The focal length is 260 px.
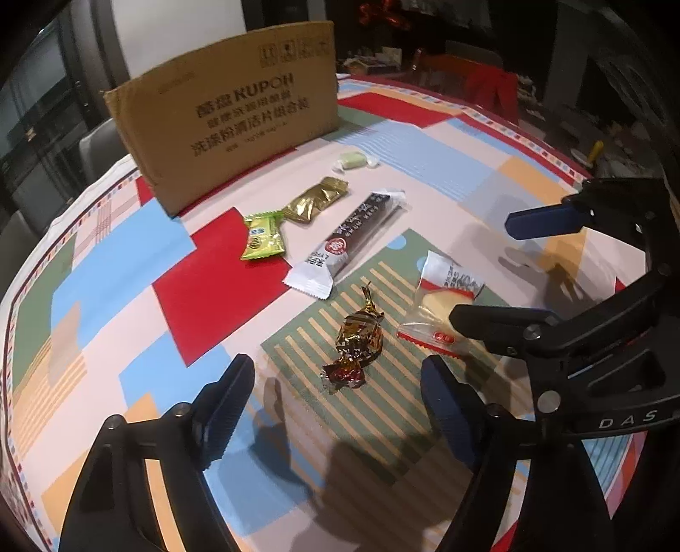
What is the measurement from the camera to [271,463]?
0.361 feet

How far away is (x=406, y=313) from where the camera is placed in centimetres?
15.1

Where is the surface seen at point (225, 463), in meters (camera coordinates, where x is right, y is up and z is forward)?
(-0.060, -0.095, 0.109)

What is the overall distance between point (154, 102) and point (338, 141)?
0.677 ft

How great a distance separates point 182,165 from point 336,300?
7.44 inches

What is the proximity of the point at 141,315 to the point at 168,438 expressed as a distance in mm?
152

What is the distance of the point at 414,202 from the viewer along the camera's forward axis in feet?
0.669

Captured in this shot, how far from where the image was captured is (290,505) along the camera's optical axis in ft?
0.318

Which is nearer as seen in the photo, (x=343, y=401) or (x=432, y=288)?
(x=343, y=401)

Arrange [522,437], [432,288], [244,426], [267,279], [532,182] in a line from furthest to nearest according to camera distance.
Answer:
[532,182]
[267,279]
[432,288]
[244,426]
[522,437]

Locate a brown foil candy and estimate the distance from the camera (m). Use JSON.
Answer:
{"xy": [359, 335], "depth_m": 0.126}

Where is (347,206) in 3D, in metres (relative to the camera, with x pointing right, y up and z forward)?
(0.009, 0.066, 0.205)

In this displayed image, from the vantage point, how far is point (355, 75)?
50.1 cm

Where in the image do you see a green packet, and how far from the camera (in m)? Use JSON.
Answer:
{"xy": [261, 237], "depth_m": 0.178}

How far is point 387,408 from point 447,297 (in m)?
0.071

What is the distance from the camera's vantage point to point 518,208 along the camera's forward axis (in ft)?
0.652

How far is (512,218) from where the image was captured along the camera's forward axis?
13.3cm

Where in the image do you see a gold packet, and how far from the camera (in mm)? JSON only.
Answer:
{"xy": [317, 199], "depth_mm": 201}

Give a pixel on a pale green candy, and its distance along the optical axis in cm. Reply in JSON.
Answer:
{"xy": [354, 161], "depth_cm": 22.9}

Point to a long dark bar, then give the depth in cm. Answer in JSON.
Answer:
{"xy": [347, 243], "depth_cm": 16.2}

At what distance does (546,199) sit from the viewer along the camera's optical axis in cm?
20.8

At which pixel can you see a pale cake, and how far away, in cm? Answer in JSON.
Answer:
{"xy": [442, 302], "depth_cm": 14.2}

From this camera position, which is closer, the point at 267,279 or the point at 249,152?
the point at 267,279
